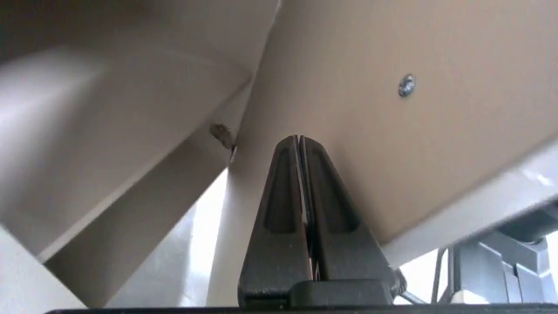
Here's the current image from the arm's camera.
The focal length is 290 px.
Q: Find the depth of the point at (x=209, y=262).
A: About 0.689m from the camera.
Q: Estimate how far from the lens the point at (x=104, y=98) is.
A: Roughly 0.343m.
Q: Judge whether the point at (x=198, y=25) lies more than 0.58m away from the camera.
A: No.
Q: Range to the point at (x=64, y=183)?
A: Around 0.269m.
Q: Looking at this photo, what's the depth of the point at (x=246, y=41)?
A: Close to 0.434m.
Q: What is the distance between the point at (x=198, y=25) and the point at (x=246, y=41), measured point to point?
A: 0.085m
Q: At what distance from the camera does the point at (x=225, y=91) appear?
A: Around 0.428m.
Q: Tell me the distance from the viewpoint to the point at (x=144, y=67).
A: 0.394m, roughly.
